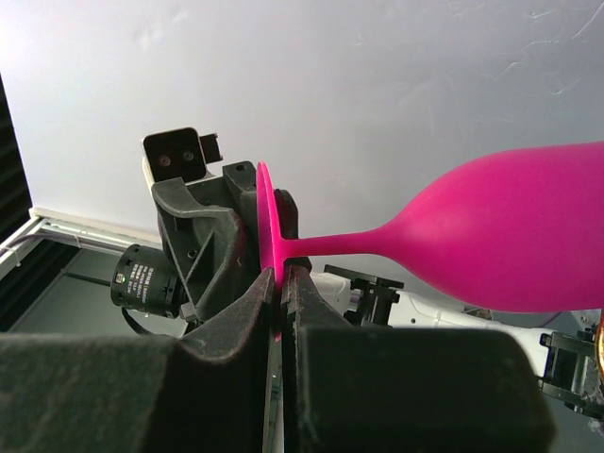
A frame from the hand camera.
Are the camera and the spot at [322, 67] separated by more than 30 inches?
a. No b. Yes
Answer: a
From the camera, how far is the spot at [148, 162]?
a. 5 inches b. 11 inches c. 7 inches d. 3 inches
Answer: b
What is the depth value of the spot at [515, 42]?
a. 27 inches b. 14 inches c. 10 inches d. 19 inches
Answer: d
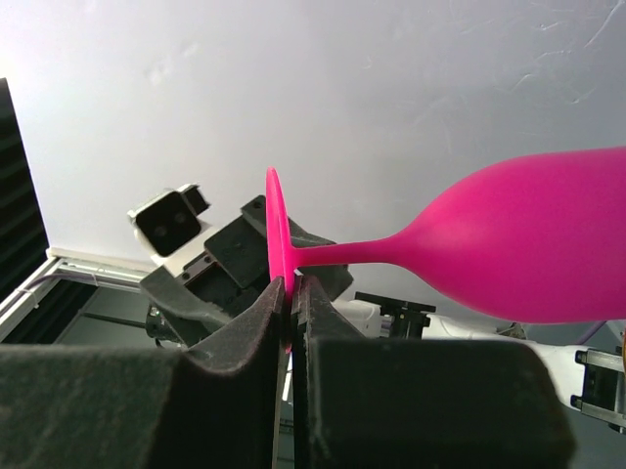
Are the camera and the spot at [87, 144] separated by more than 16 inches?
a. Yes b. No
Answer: a
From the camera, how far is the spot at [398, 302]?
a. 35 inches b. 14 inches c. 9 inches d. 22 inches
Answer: d
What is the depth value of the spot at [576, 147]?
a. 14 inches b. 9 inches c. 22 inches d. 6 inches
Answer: c
